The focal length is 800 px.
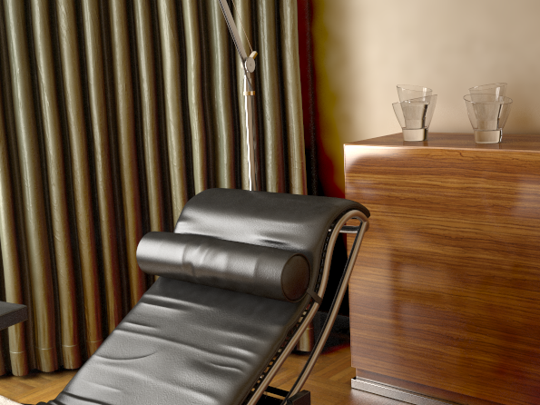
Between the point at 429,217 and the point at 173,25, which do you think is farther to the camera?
the point at 173,25

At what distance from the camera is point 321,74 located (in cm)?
332

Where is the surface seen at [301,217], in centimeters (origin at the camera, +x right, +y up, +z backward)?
(9, -4, -222)

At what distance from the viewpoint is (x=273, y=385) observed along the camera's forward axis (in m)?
3.00

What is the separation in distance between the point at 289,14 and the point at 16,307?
4.93ft

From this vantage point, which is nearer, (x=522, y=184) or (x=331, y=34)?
(x=522, y=184)

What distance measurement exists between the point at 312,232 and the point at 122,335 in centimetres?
62

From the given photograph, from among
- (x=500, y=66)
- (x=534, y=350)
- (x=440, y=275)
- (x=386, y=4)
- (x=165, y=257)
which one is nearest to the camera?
(x=165, y=257)

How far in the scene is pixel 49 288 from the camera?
124 inches

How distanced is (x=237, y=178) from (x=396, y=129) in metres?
0.66

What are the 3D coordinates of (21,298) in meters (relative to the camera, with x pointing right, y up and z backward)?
(-0.97, -0.37, -3.14)

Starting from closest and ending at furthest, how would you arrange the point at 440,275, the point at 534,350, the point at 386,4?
the point at 534,350 → the point at 440,275 → the point at 386,4

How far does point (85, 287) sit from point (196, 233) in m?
0.97

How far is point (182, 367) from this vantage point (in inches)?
82.4

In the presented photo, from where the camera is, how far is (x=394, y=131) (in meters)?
3.14

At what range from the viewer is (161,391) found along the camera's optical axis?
206 cm

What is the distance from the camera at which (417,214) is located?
2629 mm

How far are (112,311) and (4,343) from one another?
0.44 metres

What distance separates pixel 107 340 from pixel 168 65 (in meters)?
1.24

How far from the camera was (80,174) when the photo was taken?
10.2ft

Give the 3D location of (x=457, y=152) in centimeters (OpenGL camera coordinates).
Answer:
(59, 16, -250)

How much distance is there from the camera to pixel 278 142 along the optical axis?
315 centimetres

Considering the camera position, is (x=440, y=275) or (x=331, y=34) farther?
(x=331, y=34)
